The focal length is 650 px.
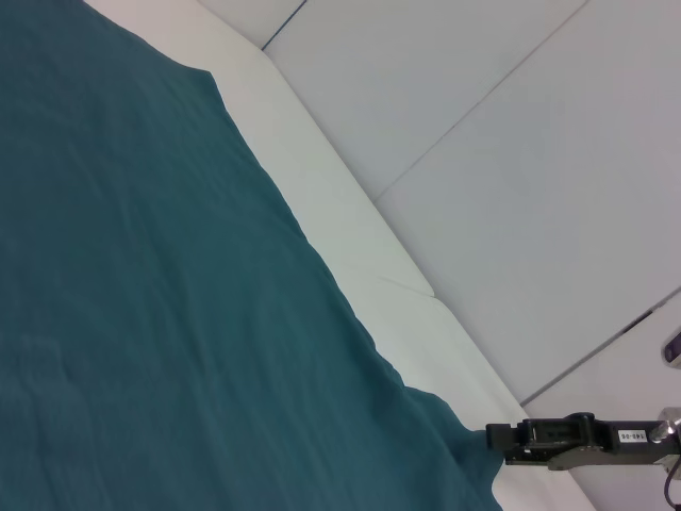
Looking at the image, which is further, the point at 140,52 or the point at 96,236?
the point at 140,52

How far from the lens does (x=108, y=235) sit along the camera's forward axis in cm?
38.7

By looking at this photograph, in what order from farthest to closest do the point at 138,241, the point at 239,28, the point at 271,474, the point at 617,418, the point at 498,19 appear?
1. the point at 239,28
2. the point at 498,19
3. the point at 617,418
4. the point at 138,241
5. the point at 271,474

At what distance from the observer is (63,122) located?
0.439 m

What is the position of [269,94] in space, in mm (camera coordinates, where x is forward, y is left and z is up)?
(968, 95, 247)

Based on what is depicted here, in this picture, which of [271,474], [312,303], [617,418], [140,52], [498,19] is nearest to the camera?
[271,474]

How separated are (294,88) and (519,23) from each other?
1.285 feet

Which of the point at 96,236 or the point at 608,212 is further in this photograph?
the point at 608,212

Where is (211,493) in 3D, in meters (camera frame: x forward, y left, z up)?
(0.305, 0.057, -0.109)

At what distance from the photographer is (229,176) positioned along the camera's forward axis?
60.8 centimetres

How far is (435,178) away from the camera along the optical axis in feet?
3.134

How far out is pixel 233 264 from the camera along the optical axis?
0.486 meters

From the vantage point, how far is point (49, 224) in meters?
0.353

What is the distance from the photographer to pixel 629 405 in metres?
0.781

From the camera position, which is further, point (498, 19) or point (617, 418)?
point (498, 19)

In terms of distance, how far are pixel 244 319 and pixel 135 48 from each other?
347 millimetres

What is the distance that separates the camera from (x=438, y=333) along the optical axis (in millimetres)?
781

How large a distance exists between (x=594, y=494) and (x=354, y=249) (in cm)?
41.1

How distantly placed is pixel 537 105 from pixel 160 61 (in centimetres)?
49.7

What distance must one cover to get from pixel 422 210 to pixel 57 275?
69.4cm

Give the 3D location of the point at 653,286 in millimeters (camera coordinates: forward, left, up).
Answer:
(782, -382, -32)

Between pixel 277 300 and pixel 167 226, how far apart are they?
0.337 ft

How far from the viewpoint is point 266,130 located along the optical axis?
81.9cm
